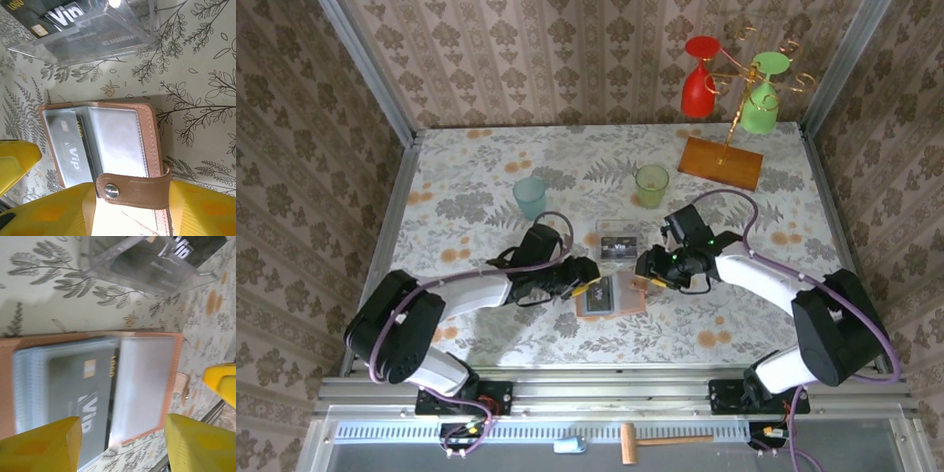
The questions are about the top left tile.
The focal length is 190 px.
Measured from the fingertips, the snap strap located at (133, 188) is 2.7 centimetres away.
